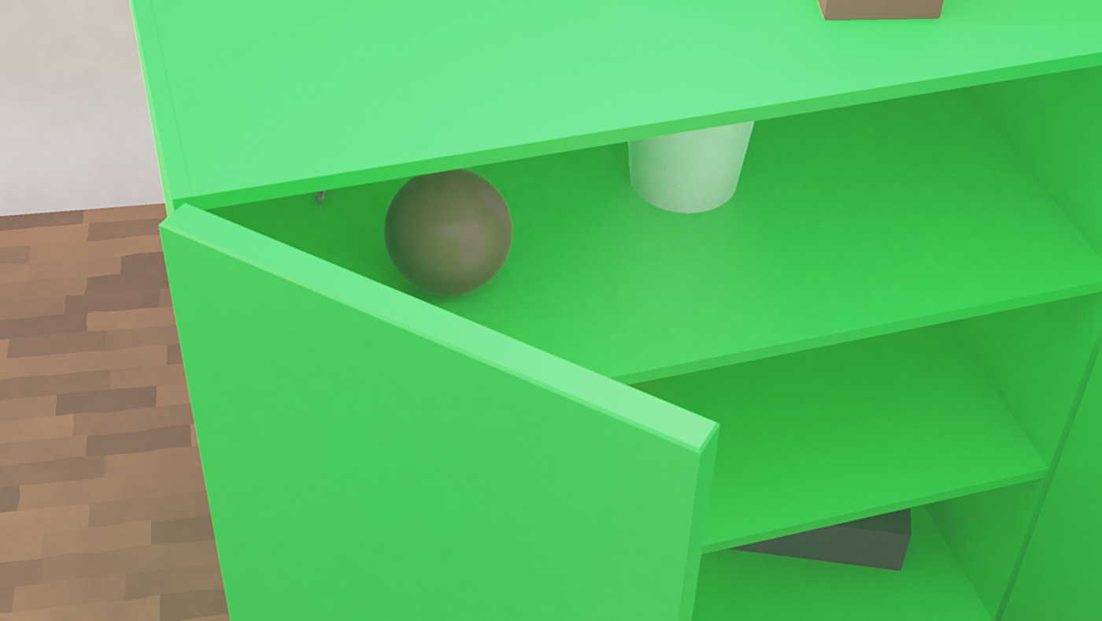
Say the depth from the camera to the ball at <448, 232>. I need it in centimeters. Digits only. 68.3
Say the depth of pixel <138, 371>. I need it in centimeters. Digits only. 106.0
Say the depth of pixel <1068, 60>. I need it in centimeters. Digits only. 64.0
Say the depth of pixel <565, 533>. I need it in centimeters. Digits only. 54.1
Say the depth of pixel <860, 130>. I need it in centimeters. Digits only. 82.1
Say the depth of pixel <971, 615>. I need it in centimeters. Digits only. 92.8
